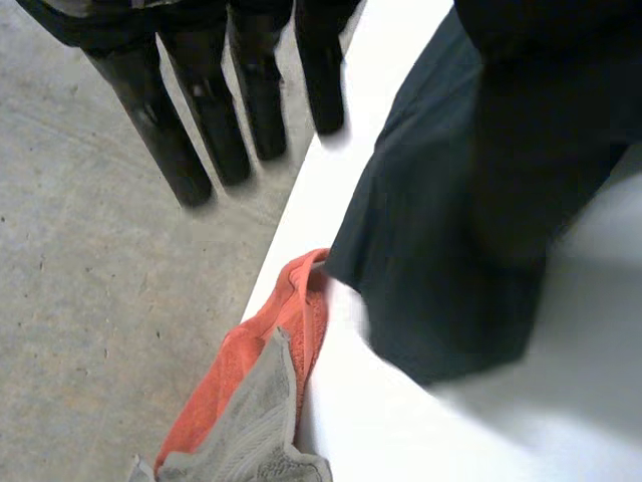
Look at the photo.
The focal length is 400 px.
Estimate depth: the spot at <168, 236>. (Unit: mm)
The estimated depth of the spot at <168, 236> from the camera is 543 mm.
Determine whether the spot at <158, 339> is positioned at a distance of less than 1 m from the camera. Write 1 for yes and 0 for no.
1
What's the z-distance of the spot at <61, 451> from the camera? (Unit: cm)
Looking through the camera, the spot at <61, 451> is about 47.9 cm away.
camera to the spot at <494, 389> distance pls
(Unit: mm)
Looking through the camera, the spot at <494, 389> is about 163 mm away.
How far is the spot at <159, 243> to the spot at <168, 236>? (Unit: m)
The estimated distance from the spot at <168, 236> to the spot at <159, 243> is 0.014 m.
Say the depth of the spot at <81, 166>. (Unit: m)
Looking through the camera, the spot at <81, 166> is about 0.505 m away.
